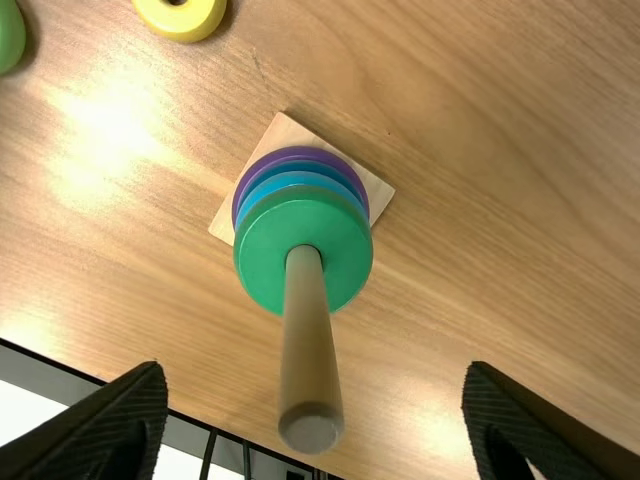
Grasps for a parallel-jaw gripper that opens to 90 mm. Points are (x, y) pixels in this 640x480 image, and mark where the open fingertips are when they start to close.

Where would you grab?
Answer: [[239, 341], [372, 335]]

